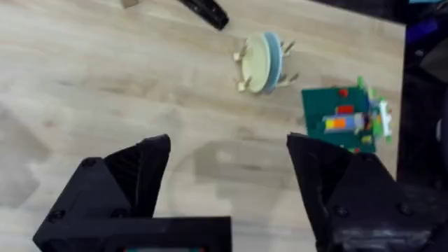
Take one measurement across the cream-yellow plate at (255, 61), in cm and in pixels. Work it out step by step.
Physical span ≈ 11.0 cm
Opposite edges: (255, 34), (255, 92)
Apparent span = 92 − 34 = 58 px
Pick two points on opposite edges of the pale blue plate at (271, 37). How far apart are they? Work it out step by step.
Physical span ≈ 10.5 cm
Opposite edges: (272, 90), (273, 33)
Apparent span = √((273 − 272)² + (90 − 33)²) = 57 px
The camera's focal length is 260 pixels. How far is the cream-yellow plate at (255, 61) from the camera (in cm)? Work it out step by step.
Depth = focal length × physical span ÷ apparent span = 260 × 11.0 ÷ 58 = 49.3 cm
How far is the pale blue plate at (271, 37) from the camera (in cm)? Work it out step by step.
Depth = focal length × physical span ÷ apparent span = 260 × 10.5 ÷ 57 = 47.9 cm
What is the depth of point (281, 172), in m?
0.548
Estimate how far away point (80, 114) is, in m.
0.500
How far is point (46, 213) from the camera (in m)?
0.472
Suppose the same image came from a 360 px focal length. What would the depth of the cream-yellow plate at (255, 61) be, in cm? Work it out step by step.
Depth = focal length × physical span ÷ apparent span = 360 × 11.0 ÷ 58 = 68.3 cm
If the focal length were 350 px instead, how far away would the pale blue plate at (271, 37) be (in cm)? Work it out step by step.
Depth = focal length × physical span ÷ apparent span = 350 × 10.5 ÷ 57 = 64.5 cm
